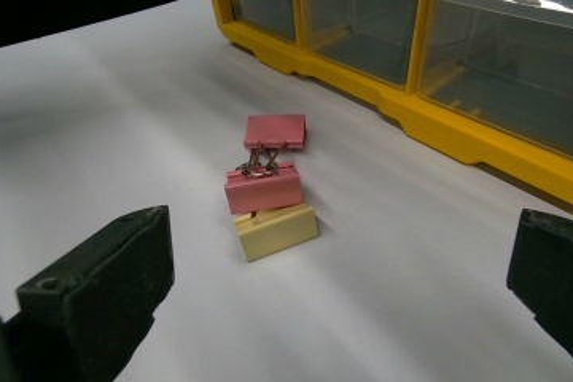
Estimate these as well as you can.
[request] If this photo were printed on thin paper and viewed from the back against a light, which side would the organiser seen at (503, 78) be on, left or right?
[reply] left
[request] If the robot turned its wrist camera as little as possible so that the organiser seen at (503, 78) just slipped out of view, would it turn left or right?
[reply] left
